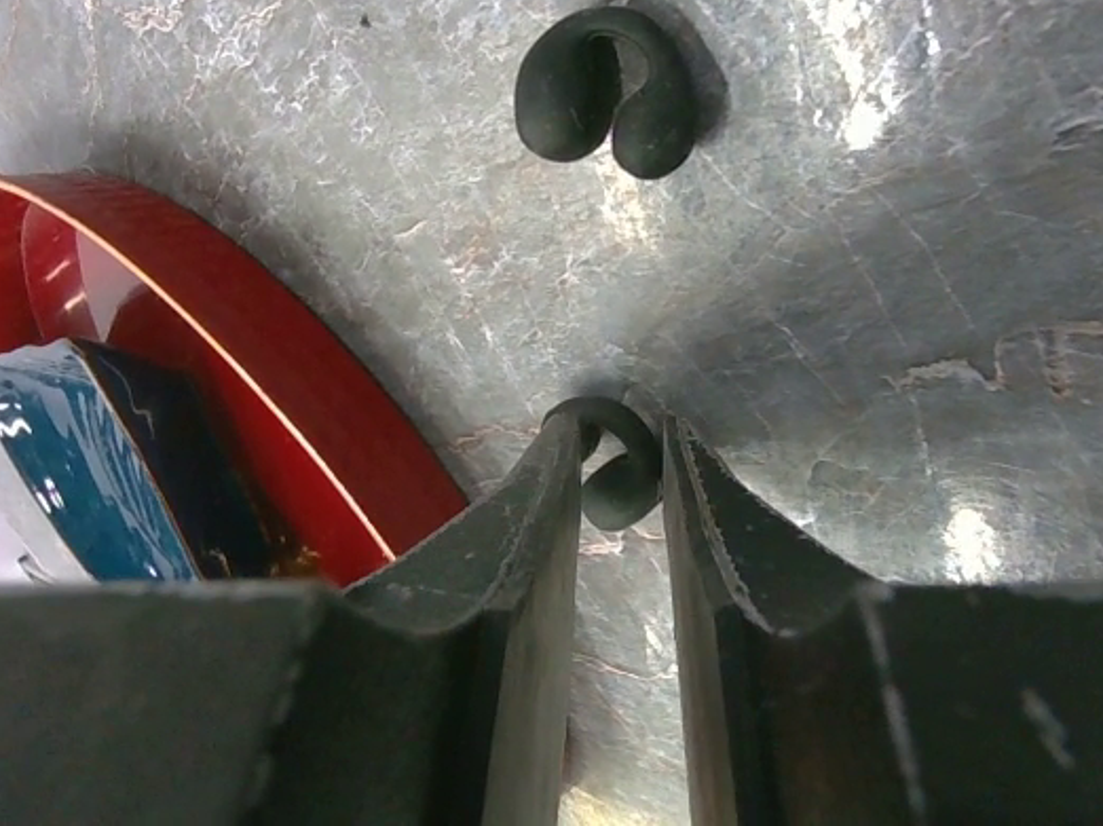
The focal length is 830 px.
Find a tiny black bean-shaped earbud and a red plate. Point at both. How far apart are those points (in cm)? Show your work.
Tiny black bean-shaped earbud: pixel (569, 106), depth ≈ 11.3 cm
Red plate: pixel (146, 254), depth ≈ 19.4 cm
Difference in the image plane ≈ 10.7 cm
Depth difference = 19.4 - 11.3 = 8.1 cm
Total distance = √(difference in the image plane² + depth difference²) = √(10.7² + 8.1²) = 13.4 cm
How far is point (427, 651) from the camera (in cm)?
5.0
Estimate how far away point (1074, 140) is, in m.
0.091
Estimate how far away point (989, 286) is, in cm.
10.5
